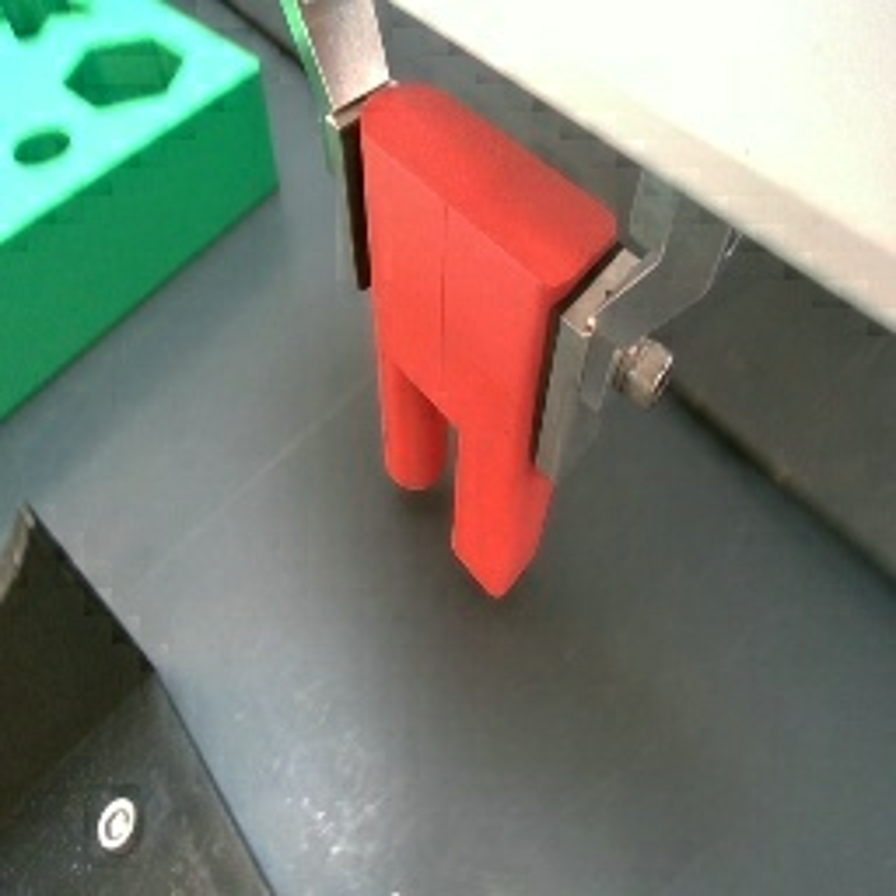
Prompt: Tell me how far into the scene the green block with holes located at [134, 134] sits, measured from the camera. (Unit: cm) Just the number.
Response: 22.7

